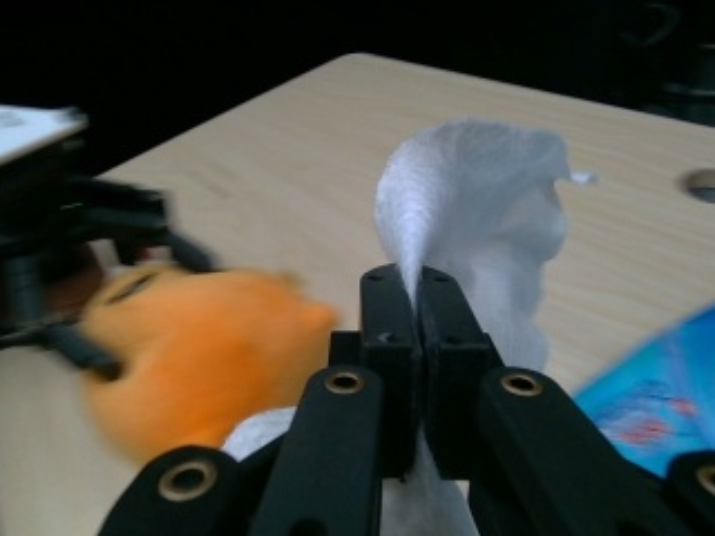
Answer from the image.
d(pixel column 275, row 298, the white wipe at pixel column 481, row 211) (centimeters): 13.2
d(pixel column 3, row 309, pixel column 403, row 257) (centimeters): 23.0
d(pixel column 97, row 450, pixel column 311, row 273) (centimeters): 18.8
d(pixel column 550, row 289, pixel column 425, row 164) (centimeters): 22.6
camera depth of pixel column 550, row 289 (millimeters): 327
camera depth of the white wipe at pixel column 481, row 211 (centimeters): 15.3
